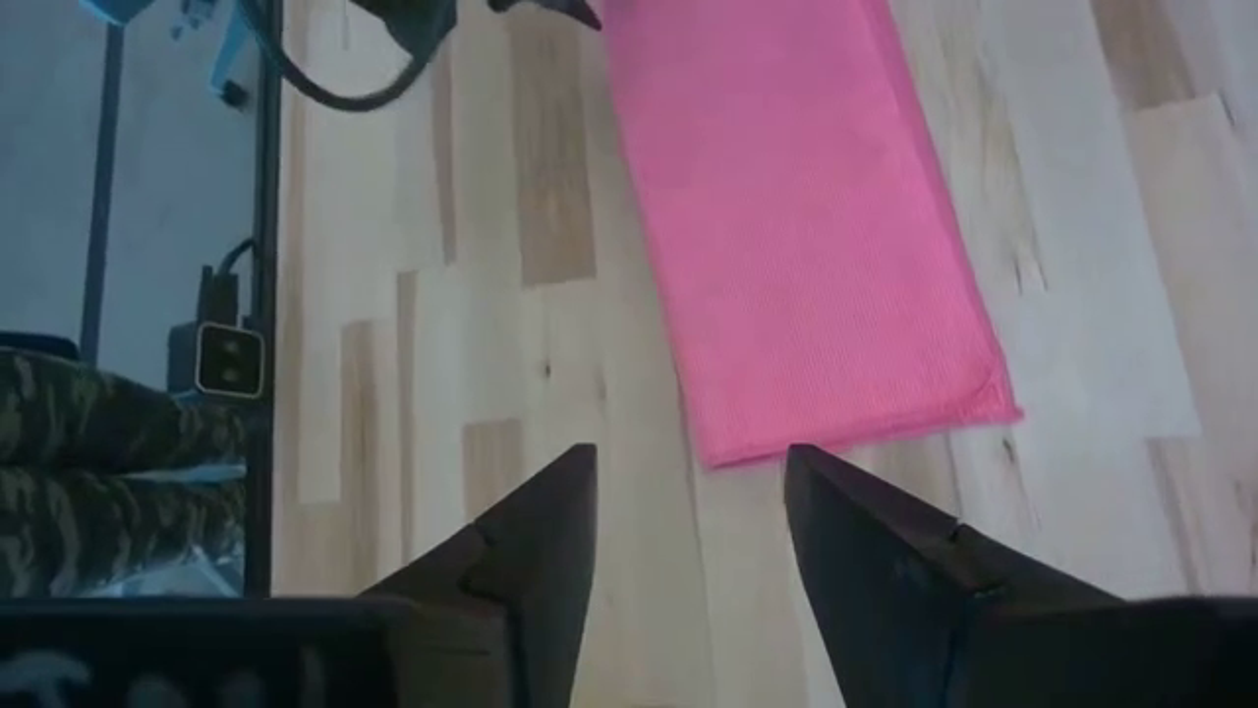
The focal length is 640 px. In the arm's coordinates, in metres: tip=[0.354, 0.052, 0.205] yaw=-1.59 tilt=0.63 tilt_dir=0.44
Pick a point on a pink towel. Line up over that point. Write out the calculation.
Pink towel: pixel (836, 351)
Going straight down, the gripper lands at: (789, 479)
Error right in the image ≈ 0.025 m
Error up in the image ≈ 0.058 m
Image right, in the arm's axes = (cos(yaw), sin(yaw)) = (cos(-1.59), sin(-1.59)) = (-0.019, -1.000)
Image up, in the arm's axes = (-sin(yaw), cos(yaw)) = (1.000, -0.019)
Move = error right * image right + error up * image up = 0.025 * (-0.019, -1.000) + 0.058 * (1.000, -0.019) = (0.058, -0.026) m
Goal = tip + move = (0.354, 0.052) + (0.058, -0.026) = (0.412, 0.026) m
Distance to move = sqrt(0.058^2 + (-0.026)^2) = 0.064 m
Lined up before moving (within 0.02 m)? 0.064 >= 0.02, so no
